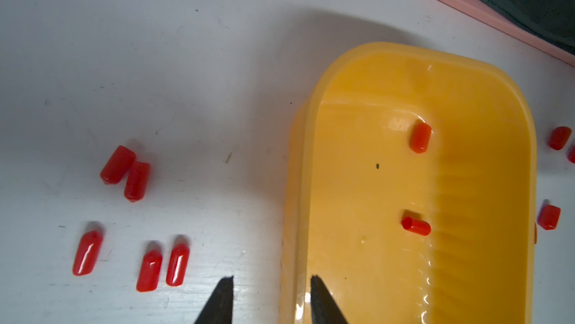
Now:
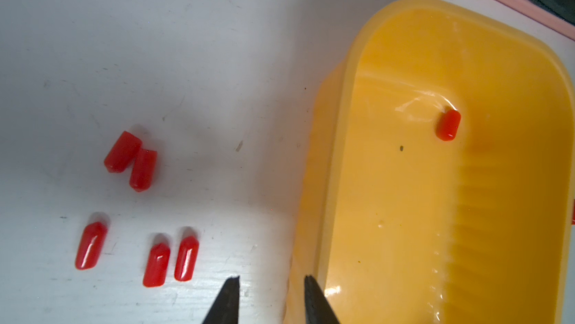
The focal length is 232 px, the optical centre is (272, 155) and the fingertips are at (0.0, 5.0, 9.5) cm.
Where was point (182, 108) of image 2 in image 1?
[174, 123]
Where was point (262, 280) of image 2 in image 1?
[250, 284]
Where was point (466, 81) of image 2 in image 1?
[434, 100]
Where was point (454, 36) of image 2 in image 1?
[418, 68]
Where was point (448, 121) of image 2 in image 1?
[419, 135]
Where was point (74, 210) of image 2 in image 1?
[72, 220]
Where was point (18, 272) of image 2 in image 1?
[19, 278]
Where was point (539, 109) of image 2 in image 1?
[503, 125]
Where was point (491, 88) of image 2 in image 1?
[459, 105]
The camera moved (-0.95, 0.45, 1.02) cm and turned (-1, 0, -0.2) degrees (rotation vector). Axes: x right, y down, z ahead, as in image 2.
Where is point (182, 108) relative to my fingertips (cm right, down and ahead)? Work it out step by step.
Same point in image 1: (174, 123)
Lens distortion: small, but non-square pixels can throw off triangulation
Depth: about 15.1 cm
Right of the camera: about -5.9 cm
Down from the camera: about -2.9 cm
Offset = (right, down, depth) - fingertips = (-5.9, -2.9, 15.1) - (0.0, 5.0, 9.5) = (-5.9, -7.9, 5.6) cm
Would closing now pinch that exact spot? no
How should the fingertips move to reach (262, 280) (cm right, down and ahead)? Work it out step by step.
Same point in image 1: (250, 284)
Lens distortion: small
With the camera's turn undone = (250, 284) rotated by (1, 0, 0.2) degrees = (250, 279)
Parallax in x = 250 - 262 = -12 px
Pixels from centre = 250 - 272 = -22 px
Depth = (focal length * move right - pixels from centre * move ahead) / parallax = (232 * (-0.95) - (-22) * 1.02) / (-12) = (-220.4 - (-22.44)) / (-12) = -197.96 / (-12) = 16.5 cm
Right of the camera: about -0.7 cm
Down from the camera: about 8.3 cm
Offset = (right, down, depth) - fingertips = (-0.7, 8.3, 16.5) - (0.0, 5.0, 9.5) = (-0.7, 3.3, 7.0) cm
Would closing now pinch that exact spot? no
